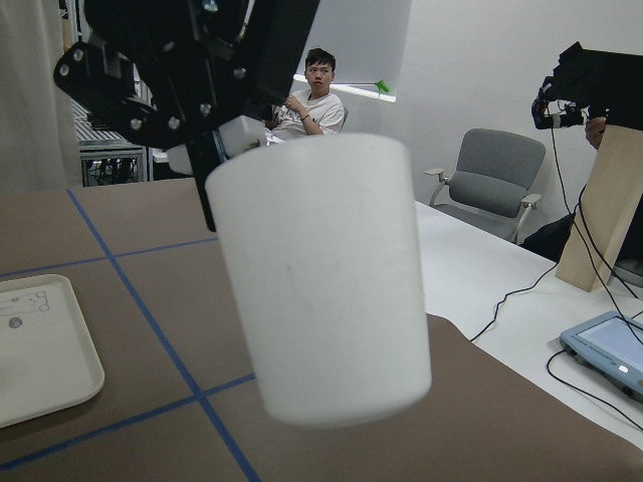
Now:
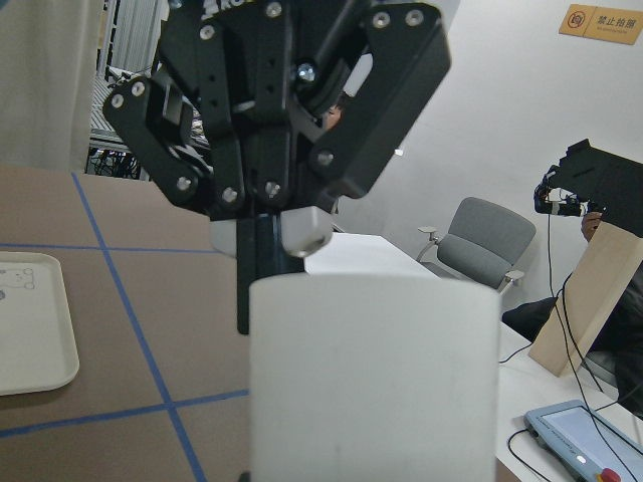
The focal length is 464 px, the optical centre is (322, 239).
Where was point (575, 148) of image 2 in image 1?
[566, 54]
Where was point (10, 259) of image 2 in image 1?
[20, 286]
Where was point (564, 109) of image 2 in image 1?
[552, 17]
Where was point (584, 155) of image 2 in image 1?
[577, 59]
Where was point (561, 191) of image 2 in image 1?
[559, 102]
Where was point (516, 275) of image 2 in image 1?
[533, 198]
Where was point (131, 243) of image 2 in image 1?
[136, 246]
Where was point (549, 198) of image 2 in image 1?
[548, 112]
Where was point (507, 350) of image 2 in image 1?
[534, 276]
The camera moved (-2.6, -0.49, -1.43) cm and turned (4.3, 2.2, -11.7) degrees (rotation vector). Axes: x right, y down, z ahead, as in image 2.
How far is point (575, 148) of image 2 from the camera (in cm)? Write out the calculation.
Same point in image 1: (566, 54)
Lens distortion: small
With the camera's turn undone = (566, 54) rotated by (-4.3, -2.2, 11.7) degrees = (566, 145)
Parallax in x = 566 − 575 = -9 px, too small to triangulate
Depth ≈ 118.0 cm
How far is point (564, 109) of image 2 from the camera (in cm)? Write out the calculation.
Same point in image 1: (552, 17)
Lens distortion: small
With the camera's turn undone = (552, 17) rotated by (-4.3, -2.2, 11.7) degrees = (559, 108)
Parallax in x = 559 − 564 = -5 px, too small to triangulate
Depth ≈ 240.8 cm
